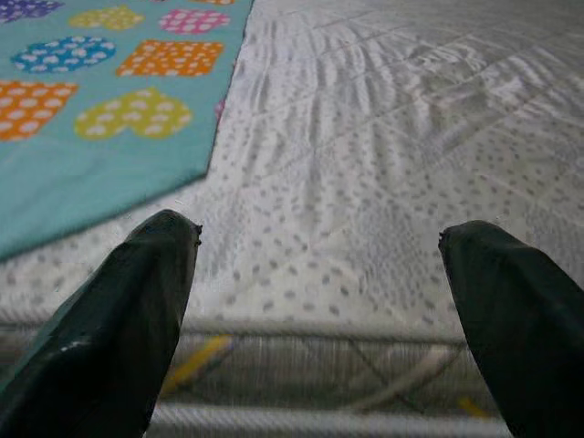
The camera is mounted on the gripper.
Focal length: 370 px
Query: How far is pixel (376,216) located from pixel (365,395), in centimeters? Digits only.
Result: 14.4
Query: How far off is pixel (359,85) from whoever took this picture, in centimeters? Digits only.
Result: 50.8
Query: How far from the camera would you say pixel (18,313) is, in centimeters? Digits only.
Result: 24.3
Query: At what distance from the camera does pixel (306,238) appear, in centimeters? Digits only.
Result: 30.4
Query: Pixel (257,114): less than 81 centimetres from camera? Reply YES or NO.
Result: YES
Query: Range to pixel (365,395), in centimeters? Digits only.
Result: 25.8
Query: Distance from camera: which is greater, pixel (127,307) or pixel (376,216)?
Result: pixel (376,216)
